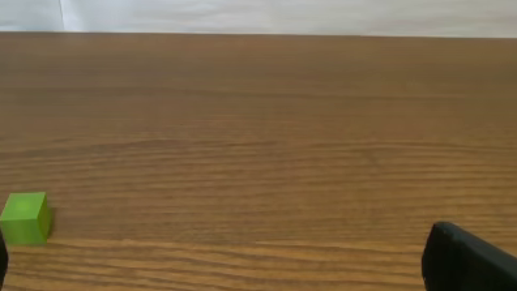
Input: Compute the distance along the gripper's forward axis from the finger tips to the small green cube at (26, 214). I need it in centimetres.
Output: 13.2
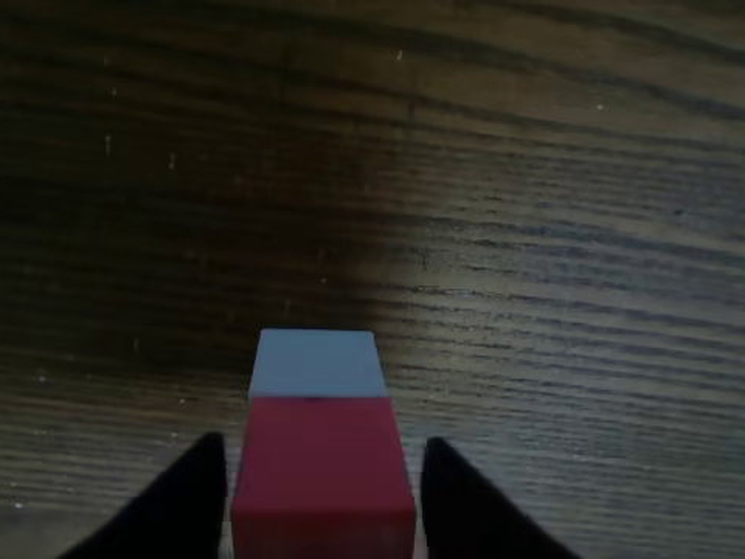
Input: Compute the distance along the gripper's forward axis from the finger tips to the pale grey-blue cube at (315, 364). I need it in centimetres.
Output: 1.2
